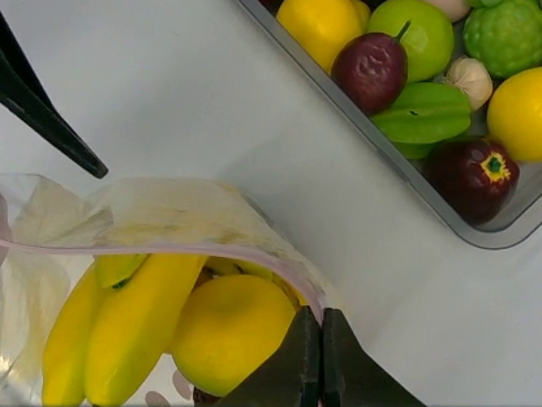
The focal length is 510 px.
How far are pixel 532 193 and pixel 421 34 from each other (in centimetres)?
16.0

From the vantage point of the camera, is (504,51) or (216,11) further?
(216,11)

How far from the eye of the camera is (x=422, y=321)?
1.422ft

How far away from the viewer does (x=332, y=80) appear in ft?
1.295

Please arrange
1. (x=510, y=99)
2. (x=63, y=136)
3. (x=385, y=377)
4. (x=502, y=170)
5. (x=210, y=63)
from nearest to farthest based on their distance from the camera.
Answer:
(x=385, y=377), (x=63, y=136), (x=502, y=170), (x=510, y=99), (x=210, y=63)

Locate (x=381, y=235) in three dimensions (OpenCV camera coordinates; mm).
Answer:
(99, 29, 451)

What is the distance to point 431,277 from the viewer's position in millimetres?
442

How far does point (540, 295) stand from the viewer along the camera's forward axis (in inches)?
17.15

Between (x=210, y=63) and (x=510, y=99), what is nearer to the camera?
(x=510, y=99)

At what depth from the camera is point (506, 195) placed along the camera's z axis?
1.230 feet

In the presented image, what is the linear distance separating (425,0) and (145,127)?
265 mm

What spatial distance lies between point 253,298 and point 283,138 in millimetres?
231

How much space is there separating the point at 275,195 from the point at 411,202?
0.403 feet

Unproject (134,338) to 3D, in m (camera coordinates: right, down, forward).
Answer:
(-0.056, 0.056, 0.214)

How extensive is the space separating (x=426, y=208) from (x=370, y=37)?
158 millimetres

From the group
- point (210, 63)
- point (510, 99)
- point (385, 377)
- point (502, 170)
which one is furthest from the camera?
point (210, 63)

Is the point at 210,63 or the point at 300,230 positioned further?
the point at 210,63

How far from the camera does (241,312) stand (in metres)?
0.264

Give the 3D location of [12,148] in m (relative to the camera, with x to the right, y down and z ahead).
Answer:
(-0.224, -0.047, 0.475)

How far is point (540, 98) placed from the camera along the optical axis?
1.312ft

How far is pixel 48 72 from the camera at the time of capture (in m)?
0.489

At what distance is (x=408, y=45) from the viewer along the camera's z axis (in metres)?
0.419

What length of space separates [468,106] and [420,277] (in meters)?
0.153
